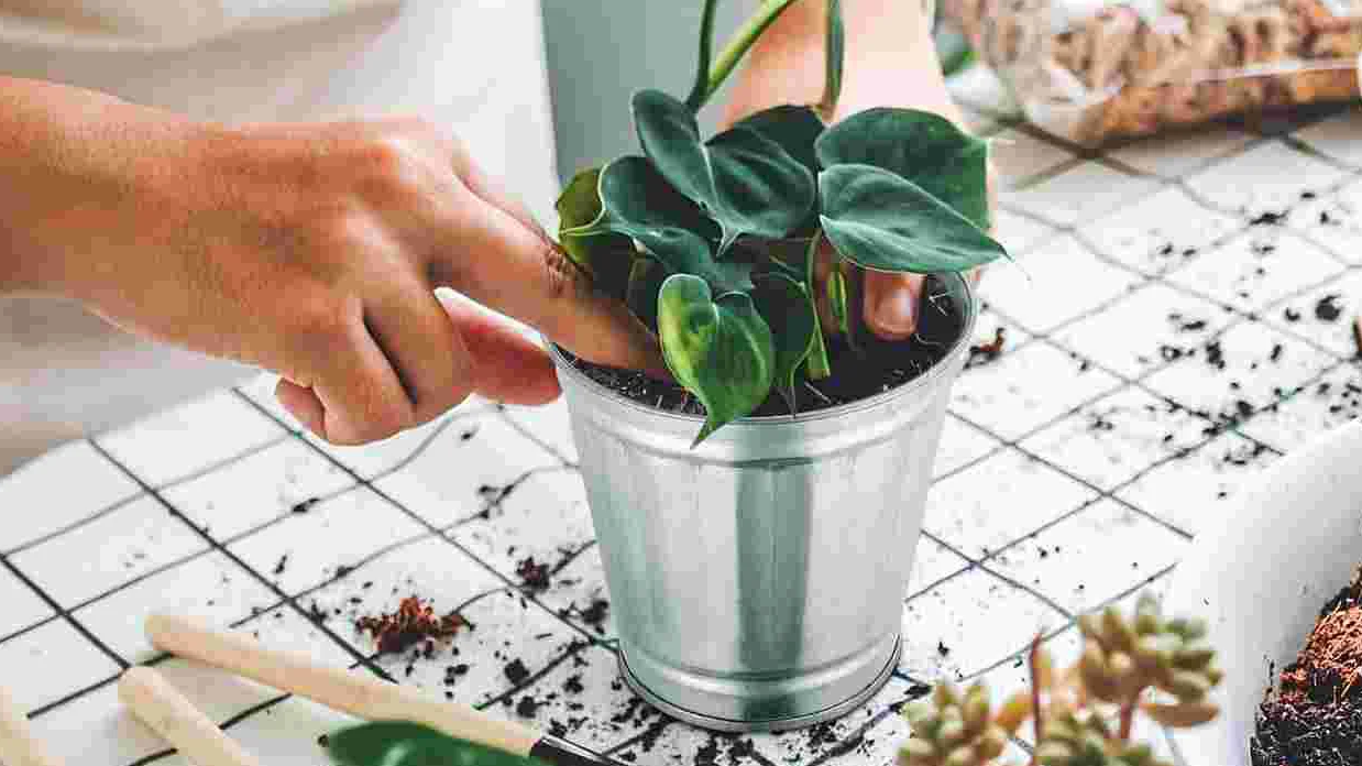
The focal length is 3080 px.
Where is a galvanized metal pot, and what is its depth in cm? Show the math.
Position in the image: (762, 542)
Opposite edges: (618, 650), (974, 324)
Size in the image = sqrt((974 - 618)^2 + (650 - 324)^2) = 483 px
Real size ≈ 13.3 cm
Distance from the camera = focal length * real size / size in the image = 3080 * 13.3 / 483 = 84.8 cm
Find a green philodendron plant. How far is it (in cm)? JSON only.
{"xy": [778, 162], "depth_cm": 82.7}
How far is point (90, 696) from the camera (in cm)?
90.4
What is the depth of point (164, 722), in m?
0.862
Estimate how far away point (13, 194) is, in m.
0.875
